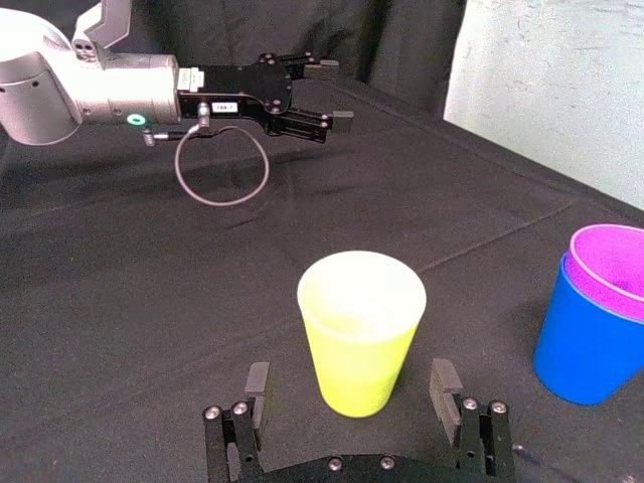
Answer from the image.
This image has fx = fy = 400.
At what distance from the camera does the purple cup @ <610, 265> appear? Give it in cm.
Estimated at 23.1 centimeters.
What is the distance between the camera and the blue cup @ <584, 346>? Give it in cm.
20.8 centimeters or so.
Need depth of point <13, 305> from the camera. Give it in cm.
Around 30.6 centimeters.
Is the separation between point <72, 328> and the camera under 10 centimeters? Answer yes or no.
No.
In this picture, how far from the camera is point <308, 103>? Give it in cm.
Around 67.7 centimeters.
